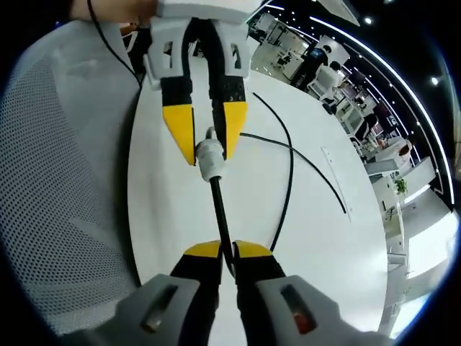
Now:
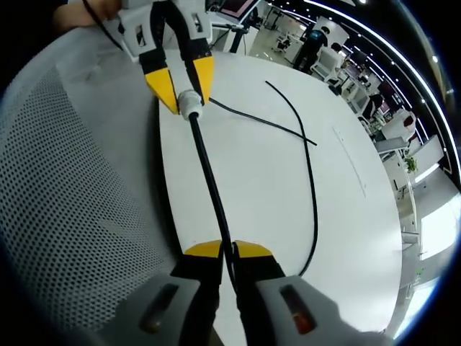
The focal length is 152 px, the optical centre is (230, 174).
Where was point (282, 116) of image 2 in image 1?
[269, 129]
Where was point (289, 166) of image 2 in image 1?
[268, 185]
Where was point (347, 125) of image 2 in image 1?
[338, 147]
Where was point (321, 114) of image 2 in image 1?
[312, 132]
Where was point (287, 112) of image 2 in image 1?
[275, 126]
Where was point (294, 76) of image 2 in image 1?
[290, 92]
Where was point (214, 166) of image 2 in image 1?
[181, 175]
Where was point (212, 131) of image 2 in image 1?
hidden
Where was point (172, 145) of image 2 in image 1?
[142, 146]
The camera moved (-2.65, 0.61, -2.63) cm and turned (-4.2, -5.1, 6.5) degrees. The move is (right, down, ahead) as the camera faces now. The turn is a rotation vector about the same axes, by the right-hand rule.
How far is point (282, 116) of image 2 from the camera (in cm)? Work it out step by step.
In image 1: (269, 129)
Lens distortion: too large to triangulate
Depth ≈ 37.5 cm
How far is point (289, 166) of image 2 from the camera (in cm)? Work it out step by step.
In image 1: (268, 185)
Lens distortion: small
Corrected for the turn = (268, 185) rotated by (4.2, 5.1, -6.5) degrees = (283, 169)
Shift in x = 283 − 289 = -6 px, too small to triangulate
Depth ≈ 30.3 cm
